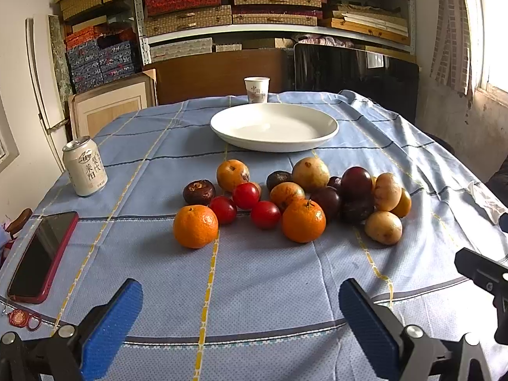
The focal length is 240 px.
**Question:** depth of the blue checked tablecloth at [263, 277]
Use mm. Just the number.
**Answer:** 208

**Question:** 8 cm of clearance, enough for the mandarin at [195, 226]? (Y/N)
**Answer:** Y

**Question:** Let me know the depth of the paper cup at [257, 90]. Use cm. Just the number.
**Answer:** 60.4

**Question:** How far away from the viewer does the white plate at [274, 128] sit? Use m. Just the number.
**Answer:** 0.484

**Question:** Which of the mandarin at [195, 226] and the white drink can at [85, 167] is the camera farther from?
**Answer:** white drink can

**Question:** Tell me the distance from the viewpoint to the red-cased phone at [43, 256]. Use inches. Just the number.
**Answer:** 9.2

